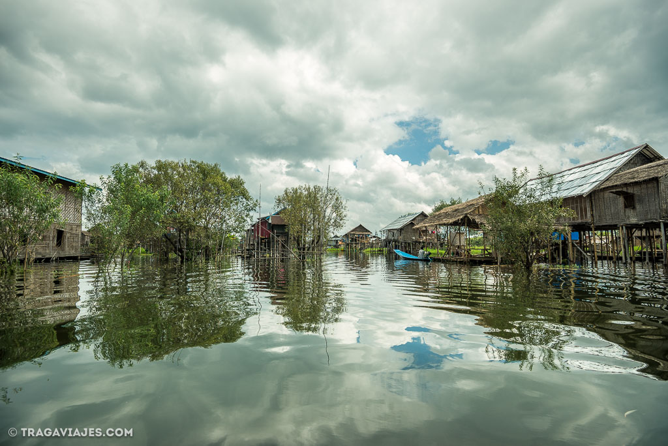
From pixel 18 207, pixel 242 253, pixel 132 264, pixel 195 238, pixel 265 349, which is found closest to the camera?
pixel 265 349

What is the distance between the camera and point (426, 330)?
15.9ft

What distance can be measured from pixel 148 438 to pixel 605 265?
24974mm

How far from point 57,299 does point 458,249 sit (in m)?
25.2

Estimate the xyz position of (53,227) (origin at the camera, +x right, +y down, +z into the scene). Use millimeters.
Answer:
(-20366, 308, 24047)

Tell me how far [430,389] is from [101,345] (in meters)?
3.88

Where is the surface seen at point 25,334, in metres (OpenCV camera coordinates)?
(-4.27, 1.55, 4.58)

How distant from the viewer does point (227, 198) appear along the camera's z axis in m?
27.2

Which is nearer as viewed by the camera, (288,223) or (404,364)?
(404,364)

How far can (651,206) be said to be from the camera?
19.7 m

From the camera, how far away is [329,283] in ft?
36.1

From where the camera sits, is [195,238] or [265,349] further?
[195,238]

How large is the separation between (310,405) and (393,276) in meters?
11.8

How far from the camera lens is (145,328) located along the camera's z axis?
15.6ft

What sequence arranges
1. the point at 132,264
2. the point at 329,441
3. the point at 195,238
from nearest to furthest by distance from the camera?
the point at 329,441
the point at 132,264
the point at 195,238

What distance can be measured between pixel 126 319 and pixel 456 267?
698 inches

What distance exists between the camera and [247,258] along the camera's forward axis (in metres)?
35.9

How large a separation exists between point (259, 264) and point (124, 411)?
22.0 meters

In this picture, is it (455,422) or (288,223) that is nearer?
(455,422)

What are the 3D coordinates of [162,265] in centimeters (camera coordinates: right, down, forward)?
(-1099, 270, 2128)

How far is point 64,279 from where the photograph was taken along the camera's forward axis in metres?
12.0

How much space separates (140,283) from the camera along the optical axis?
1045cm

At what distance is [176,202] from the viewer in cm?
2477
